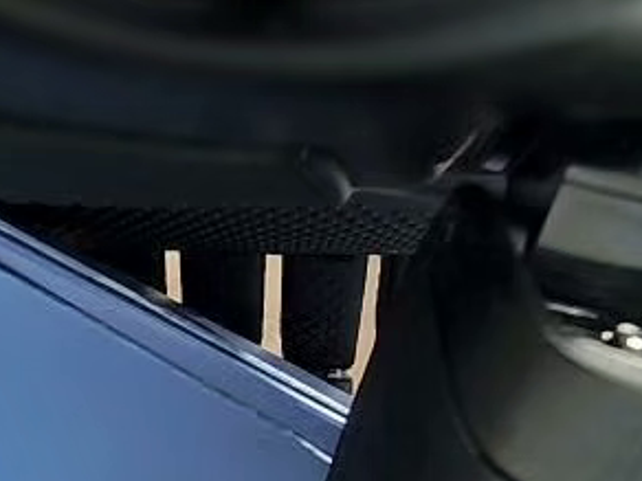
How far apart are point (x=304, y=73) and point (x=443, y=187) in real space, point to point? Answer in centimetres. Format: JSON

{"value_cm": 2.1}

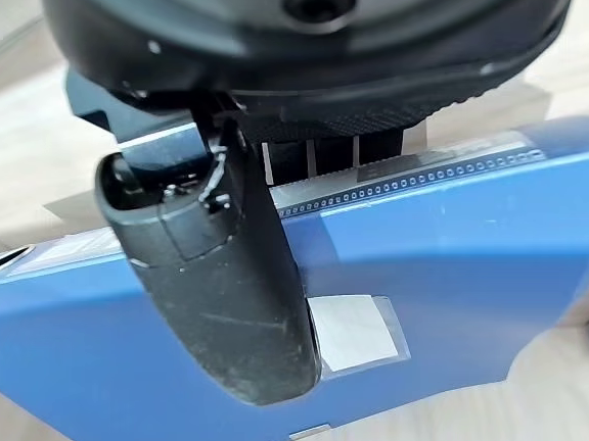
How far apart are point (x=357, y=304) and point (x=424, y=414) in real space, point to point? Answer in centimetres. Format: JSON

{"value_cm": 23.8}

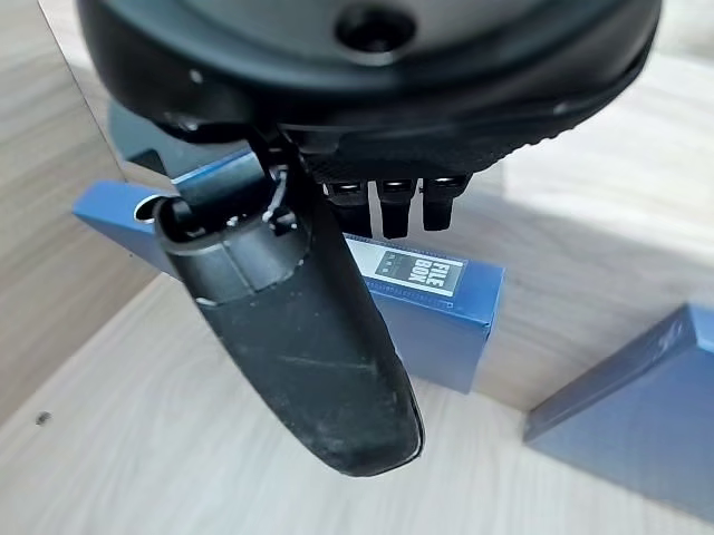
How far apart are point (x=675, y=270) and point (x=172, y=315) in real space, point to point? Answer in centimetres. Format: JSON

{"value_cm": 48.4}

